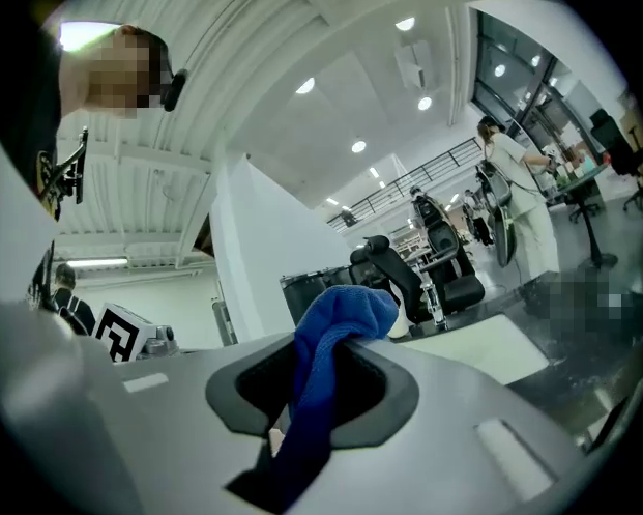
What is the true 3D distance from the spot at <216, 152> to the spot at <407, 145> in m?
6.85m
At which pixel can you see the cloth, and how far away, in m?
<332, 335>, 0.09m
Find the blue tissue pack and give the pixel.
no blue tissue pack in view
